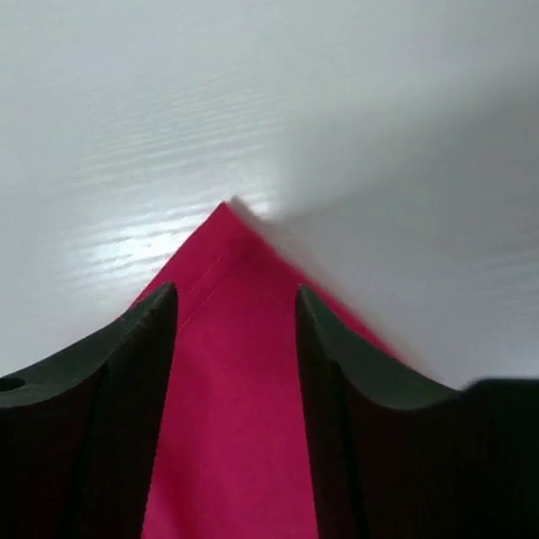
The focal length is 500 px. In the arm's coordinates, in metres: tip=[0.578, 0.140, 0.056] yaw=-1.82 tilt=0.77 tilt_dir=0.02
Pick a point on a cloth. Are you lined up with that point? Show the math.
Cloth: at (233, 470)
Going straight down, the gripper lands at: (258, 276)
Gap right in the image ≈ -0.010 m
Gap up in the image ≈ -0.078 m
Image right, in the arm's axes = (cos(yaw), sin(yaw)) = (cos(-1.82), sin(-1.82)) = (-0.247, -0.969)
Image up, in the arm's axes = (-sin(yaw), cos(yaw)) = (0.969, -0.247)
Move = gap right × image right + gap up × image up = -0.010 × (-0.247, -0.969) + (-0.078) × (0.969, -0.247) = (-0.073, 0.029) m
Goal = tip + move = (0.578, 0.140) + (-0.073, 0.029) = (0.505, 0.169) m
Distance to move = √((-0.073)² + 0.029²) = 0.079 m
Lined up (within 0.02 m)? 0.079 ≥ 0.02, so no
